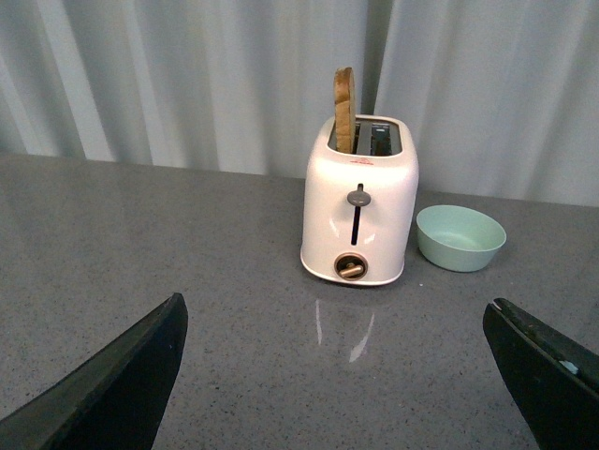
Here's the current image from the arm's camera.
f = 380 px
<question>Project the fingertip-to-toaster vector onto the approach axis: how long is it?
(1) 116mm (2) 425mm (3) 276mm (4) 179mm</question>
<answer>3</answer>
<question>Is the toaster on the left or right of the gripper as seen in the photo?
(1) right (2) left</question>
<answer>1</answer>
